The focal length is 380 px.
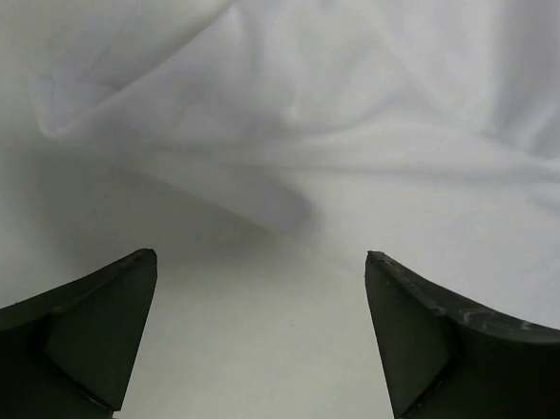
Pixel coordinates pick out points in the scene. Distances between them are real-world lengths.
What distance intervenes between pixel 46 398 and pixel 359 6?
0.160 m

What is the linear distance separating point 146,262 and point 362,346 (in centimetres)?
17.7

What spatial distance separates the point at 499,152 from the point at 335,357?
6.50 inches

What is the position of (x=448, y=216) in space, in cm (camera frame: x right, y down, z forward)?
(9.4, 0.4, 20.9)

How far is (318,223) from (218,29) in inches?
4.03

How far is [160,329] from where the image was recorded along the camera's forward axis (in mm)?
217

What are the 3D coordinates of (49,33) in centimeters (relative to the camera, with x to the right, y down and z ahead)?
(-8.3, -6.3, 13.3)

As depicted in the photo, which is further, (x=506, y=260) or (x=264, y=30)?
(x=506, y=260)

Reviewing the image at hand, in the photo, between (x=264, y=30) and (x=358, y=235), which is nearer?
(x=264, y=30)

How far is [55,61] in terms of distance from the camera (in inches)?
5.41

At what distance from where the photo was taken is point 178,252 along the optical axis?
7.52 inches

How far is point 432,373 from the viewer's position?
0.085m

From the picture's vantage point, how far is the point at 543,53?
169 mm

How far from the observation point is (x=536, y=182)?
0.207 m

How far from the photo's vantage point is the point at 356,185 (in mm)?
188

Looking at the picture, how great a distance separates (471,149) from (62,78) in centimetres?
18.7

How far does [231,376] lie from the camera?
9.86 inches

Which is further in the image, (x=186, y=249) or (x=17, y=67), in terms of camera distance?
(x=186, y=249)

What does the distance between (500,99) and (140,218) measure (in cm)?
17.9

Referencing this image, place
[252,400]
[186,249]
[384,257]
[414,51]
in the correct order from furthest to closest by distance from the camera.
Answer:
[252,400] → [186,249] → [414,51] → [384,257]

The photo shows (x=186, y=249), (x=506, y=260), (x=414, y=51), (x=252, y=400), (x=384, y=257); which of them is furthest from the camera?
(x=252, y=400)

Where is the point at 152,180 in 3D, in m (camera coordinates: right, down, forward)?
(-0.058, -0.013, 0.168)

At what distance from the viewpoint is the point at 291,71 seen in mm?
154
